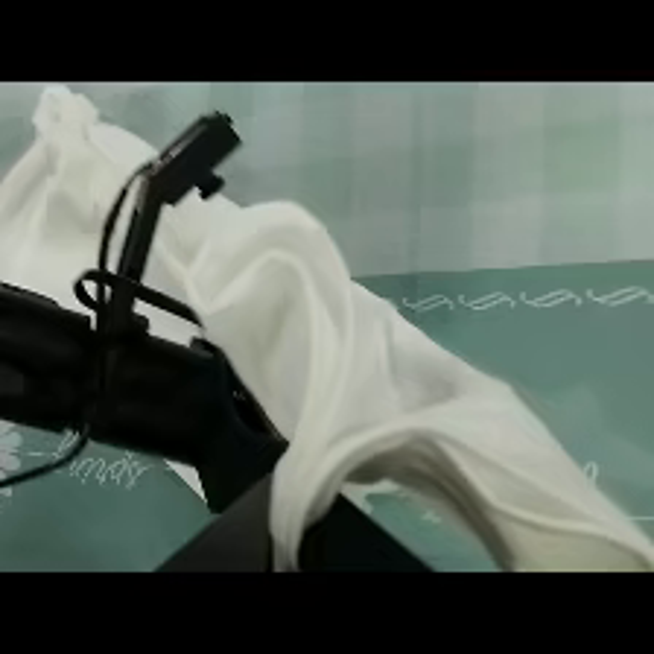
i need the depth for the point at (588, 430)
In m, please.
I'd estimate 0.361 m.
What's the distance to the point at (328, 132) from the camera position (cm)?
Roughly 44.3 cm.
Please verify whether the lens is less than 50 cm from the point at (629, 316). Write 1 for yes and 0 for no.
1
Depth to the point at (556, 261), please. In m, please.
Maybe 0.373 m.
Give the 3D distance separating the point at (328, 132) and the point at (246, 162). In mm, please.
Just about 64 mm.
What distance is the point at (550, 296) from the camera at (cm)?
37.4 cm or so.
